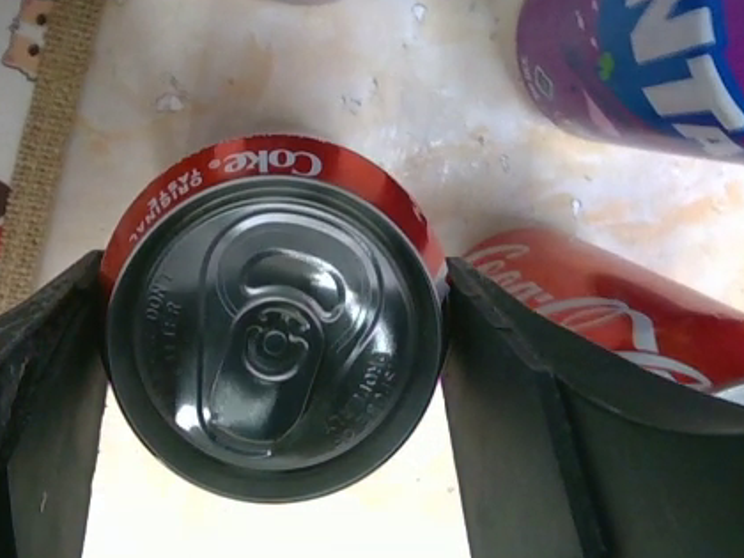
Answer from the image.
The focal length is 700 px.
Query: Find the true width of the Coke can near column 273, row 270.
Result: 5.5 centimetres
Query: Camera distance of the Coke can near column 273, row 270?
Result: 11.4 centimetres
